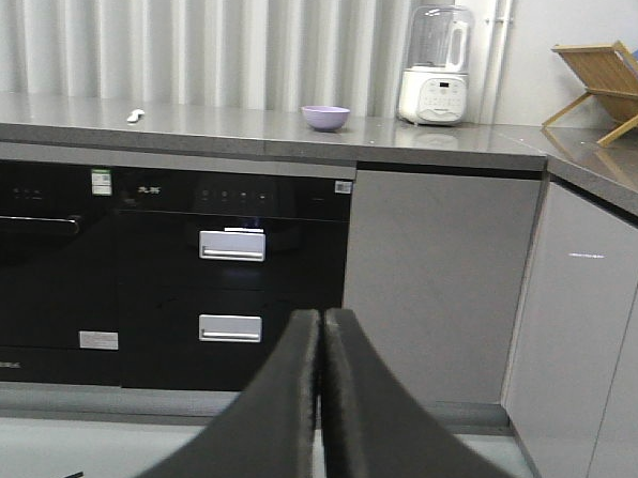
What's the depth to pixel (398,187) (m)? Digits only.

1.3

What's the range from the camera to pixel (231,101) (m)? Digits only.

1.9

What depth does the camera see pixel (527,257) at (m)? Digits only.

1.4

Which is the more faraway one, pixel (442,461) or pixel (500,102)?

pixel (500,102)

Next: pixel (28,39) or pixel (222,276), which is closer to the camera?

pixel (222,276)

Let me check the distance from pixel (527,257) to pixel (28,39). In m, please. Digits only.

1.7

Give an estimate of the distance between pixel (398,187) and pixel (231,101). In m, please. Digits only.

0.8

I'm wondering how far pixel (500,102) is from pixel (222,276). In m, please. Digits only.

1.1

